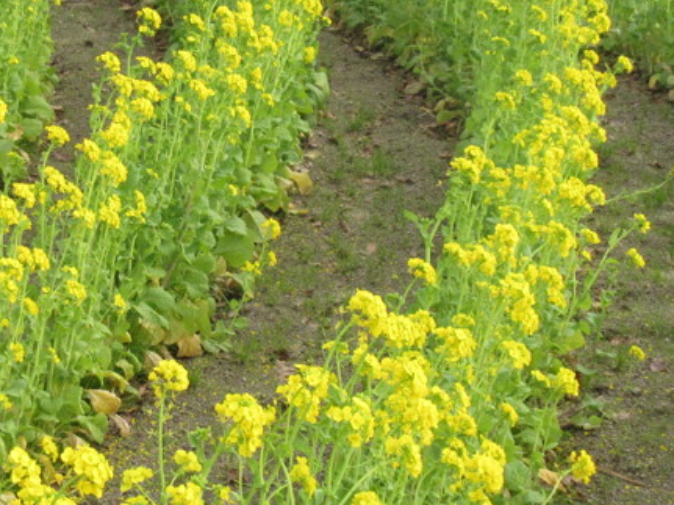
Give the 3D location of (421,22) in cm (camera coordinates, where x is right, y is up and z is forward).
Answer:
(44, 120, 790)

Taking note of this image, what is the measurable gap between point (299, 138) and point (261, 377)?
2161 millimetres

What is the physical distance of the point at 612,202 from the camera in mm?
6402

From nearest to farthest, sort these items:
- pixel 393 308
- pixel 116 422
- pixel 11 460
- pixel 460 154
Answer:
pixel 11 460, pixel 116 422, pixel 393 308, pixel 460 154

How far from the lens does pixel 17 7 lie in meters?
6.32

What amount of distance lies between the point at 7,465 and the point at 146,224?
122 centimetres

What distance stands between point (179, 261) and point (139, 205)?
0.61 metres

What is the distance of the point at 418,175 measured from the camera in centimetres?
656

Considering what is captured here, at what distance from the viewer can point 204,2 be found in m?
6.94

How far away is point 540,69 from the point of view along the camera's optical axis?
6445 millimetres

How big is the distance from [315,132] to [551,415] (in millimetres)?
2943

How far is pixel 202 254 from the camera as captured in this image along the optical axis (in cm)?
509

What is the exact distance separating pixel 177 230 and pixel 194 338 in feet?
1.24

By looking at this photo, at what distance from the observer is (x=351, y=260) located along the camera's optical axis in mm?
5735

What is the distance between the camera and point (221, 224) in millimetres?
5212

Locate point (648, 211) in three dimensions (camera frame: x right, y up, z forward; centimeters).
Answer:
(127, 17, 636)

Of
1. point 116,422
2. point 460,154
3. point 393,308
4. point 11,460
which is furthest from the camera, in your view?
point 460,154

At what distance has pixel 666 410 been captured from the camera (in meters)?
4.90

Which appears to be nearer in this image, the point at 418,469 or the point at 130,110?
the point at 418,469

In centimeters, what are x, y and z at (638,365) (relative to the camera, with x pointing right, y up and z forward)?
(100, -38, 519)

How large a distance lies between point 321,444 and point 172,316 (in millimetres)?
1194

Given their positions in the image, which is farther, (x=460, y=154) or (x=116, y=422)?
(x=460, y=154)

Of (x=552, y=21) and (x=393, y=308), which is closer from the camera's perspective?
(x=393, y=308)
